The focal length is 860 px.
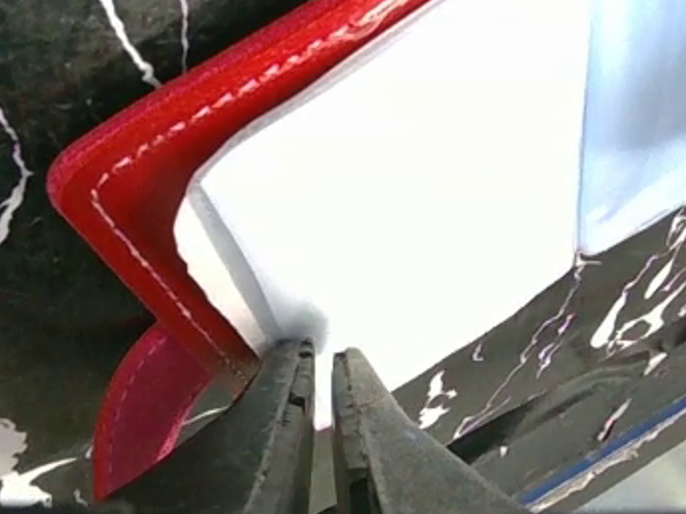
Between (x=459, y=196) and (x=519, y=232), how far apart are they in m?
0.025

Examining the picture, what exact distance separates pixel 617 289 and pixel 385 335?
95mm

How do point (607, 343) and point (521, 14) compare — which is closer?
point (521, 14)

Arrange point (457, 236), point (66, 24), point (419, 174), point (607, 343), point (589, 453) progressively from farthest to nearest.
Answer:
point (589, 453) → point (607, 343) → point (457, 236) → point (419, 174) → point (66, 24)

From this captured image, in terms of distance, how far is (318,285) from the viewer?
13.5 centimetres

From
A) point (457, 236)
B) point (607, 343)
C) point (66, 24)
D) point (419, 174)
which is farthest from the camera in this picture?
point (607, 343)

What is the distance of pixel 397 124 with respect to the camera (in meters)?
0.116

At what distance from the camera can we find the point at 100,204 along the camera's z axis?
97 millimetres

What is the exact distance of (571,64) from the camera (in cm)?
12.8

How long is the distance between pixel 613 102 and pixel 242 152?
0.071m

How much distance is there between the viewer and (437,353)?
0.180 m

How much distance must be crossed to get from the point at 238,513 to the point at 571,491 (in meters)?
0.308

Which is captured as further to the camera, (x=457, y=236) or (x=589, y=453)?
(x=589, y=453)

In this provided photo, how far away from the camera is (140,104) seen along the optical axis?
9.4cm

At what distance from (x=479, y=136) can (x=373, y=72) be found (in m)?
0.030

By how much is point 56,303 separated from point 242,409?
0.094 ft

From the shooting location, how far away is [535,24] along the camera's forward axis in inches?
4.60

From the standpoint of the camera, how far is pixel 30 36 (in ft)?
0.278

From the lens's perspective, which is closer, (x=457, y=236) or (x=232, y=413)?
(x=232, y=413)

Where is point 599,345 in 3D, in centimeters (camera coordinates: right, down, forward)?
(7.6, 2.6, 25.7)

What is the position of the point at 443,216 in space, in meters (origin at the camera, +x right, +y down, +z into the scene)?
(0.016, -0.007, 0.140)

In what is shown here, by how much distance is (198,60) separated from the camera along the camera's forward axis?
9.9 centimetres

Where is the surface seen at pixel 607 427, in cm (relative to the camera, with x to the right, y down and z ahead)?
(10.5, 6.7, 34.2)
